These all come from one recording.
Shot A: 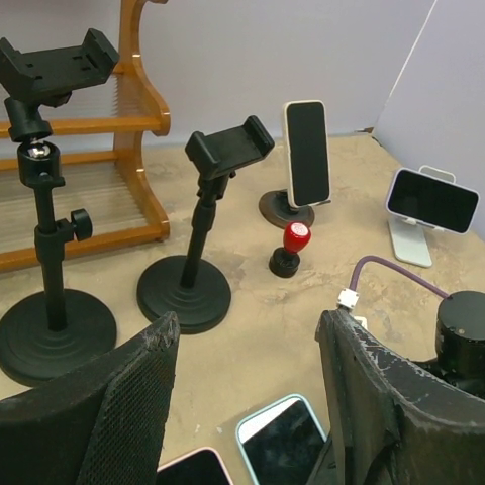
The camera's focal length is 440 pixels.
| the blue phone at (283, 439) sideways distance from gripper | right: 1.0 cm |
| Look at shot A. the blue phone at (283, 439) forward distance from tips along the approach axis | 6.6 cm |
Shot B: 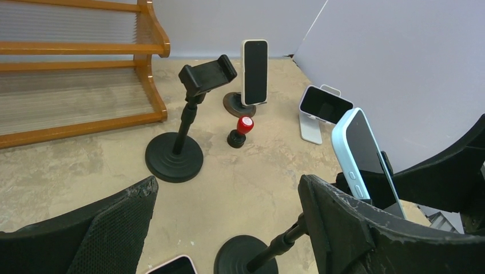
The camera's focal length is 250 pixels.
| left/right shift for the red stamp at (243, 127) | right: 0.3 cm |
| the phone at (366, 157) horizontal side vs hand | right |
